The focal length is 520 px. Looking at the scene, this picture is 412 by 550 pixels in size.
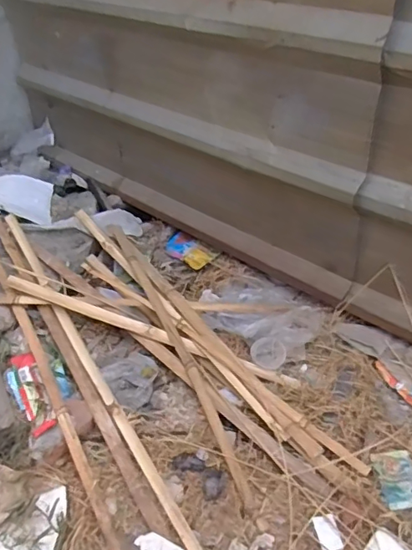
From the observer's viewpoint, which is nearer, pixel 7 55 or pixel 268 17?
pixel 268 17

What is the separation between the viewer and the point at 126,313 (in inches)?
45.64

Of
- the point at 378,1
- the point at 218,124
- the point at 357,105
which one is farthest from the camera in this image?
the point at 218,124

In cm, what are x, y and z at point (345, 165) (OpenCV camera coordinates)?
(25.6, -20.0, 95.6)

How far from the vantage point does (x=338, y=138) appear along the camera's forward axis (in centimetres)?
93.6

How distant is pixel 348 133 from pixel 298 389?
48.0 cm

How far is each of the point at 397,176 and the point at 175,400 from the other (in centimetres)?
58.7

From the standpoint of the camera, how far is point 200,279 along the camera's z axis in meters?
1.271

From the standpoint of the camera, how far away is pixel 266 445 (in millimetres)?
941

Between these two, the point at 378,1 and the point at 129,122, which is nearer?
the point at 378,1

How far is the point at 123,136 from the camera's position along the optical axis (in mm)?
1409

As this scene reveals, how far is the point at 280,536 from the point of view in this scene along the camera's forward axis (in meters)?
0.847

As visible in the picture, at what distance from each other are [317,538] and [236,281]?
0.587m

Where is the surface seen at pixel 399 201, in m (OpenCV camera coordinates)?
(0.334, -0.128, 0.904)

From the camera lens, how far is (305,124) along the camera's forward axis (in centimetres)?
96.8

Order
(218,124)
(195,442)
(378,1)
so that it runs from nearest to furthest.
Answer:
1. (378,1)
2. (195,442)
3. (218,124)

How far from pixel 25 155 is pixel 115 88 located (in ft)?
1.333

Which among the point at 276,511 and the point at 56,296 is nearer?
the point at 276,511

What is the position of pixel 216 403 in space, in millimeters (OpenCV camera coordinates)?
(18, 238, 981)

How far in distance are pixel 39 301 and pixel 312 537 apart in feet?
2.312

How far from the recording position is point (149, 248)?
1362mm

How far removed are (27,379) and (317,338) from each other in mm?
597

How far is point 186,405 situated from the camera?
1.032 meters
